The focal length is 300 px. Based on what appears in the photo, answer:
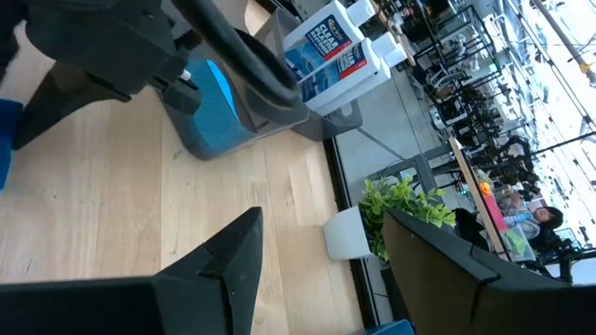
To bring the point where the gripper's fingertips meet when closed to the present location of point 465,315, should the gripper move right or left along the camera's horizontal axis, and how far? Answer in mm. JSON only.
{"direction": "right", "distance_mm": 25}

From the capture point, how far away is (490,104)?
4.04m

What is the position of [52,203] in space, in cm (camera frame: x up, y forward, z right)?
(-2.2, 20.0, -16.6)

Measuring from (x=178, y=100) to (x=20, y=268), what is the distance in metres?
0.14

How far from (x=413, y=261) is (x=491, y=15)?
17.203ft

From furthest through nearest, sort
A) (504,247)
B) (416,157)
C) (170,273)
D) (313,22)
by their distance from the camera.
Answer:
(416,157)
(504,247)
(313,22)
(170,273)

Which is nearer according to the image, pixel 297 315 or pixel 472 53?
pixel 297 315

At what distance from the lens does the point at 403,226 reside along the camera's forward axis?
0.297 ft

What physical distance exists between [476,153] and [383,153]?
53.83 inches

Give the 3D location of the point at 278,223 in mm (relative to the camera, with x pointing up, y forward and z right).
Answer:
(-66, 370, -26)

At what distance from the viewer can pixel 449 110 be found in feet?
14.17

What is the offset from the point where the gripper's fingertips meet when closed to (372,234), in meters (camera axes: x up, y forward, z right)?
(-0.065, 0.275, 0.082)

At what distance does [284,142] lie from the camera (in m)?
0.45

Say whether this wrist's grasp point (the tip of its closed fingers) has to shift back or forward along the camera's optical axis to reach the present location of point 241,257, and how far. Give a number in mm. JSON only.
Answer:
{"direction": "back", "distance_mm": 34}

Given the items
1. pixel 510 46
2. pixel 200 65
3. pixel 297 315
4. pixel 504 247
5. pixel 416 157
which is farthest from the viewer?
pixel 510 46

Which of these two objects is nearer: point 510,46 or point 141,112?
point 141,112

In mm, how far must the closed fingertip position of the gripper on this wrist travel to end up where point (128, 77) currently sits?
123

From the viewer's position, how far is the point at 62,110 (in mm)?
184

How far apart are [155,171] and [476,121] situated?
15.202 ft

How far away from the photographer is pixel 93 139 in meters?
0.24

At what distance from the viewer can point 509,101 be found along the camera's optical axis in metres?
3.93

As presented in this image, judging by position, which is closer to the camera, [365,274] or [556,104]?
[365,274]

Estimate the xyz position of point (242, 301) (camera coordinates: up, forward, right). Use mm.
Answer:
(-34, 77, -15)

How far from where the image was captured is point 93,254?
207mm

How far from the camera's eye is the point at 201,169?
30.9 centimetres

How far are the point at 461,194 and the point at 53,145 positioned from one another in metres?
3.68

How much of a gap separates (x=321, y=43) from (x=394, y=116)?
3.90m
